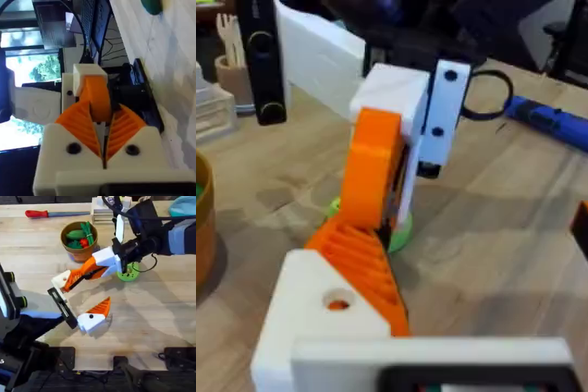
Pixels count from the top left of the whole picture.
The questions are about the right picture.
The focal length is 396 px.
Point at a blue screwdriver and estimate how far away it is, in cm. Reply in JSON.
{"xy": [566, 123], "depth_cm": 63.3}
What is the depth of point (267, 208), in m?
0.428
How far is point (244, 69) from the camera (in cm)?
55.4
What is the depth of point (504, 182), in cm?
53.4
